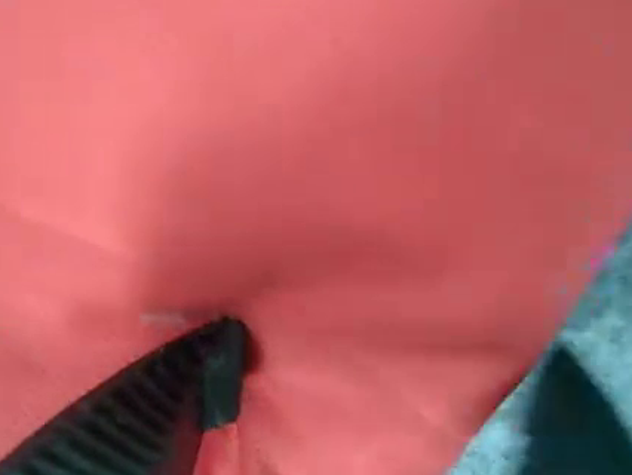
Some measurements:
distance point column 122, row 407 and point column 263, row 352
Give it in m. Round it. Tell me briefly.
The distance of point column 122, row 407 from point column 263, row 352 is about 0.03 m.

Report the point-to-point distance between point column 24, row 453 and point column 229, row 367. Give it in m. Round it. Tell me briefly.
distance from point column 24, row 453 to point column 229, row 367 is roughly 0.04 m

What's the range from the camera to point column 229, row 367 (m)? Round it. Tell me briefly.
In camera coordinates, point column 229, row 367 has a depth of 0.12 m.

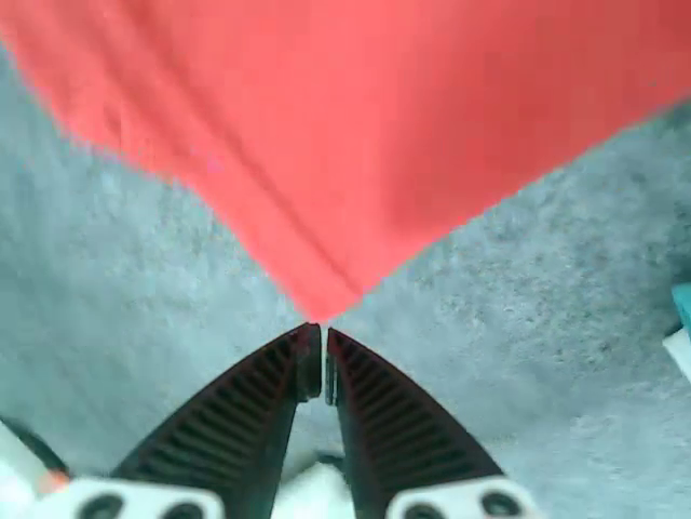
distance point column 411, row 342 and point column 300, row 308
Give it in m. Round it. Tell me briefly.
The distance of point column 411, row 342 from point column 300, row 308 is about 0.05 m.

Report the point-to-point distance between point column 262, row 133 and point column 94, row 493. Give it in m. Round it. Tell me briefly.
distance from point column 262, row 133 to point column 94, row 493 is roughly 0.12 m

What's the range from the camera to point column 300, row 308 (m)? Round it. Tell me briefly.
In camera coordinates, point column 300, row 308 has a depth of 0.21 m.

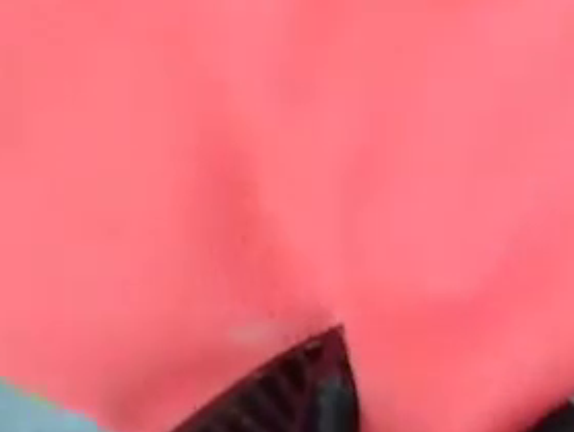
What's the range from the camera to point column 73, row 77 (m)? Round it. Tell me briefly.
In camera coordinates, point column 73, row 77 has a depth of 0.13 m.

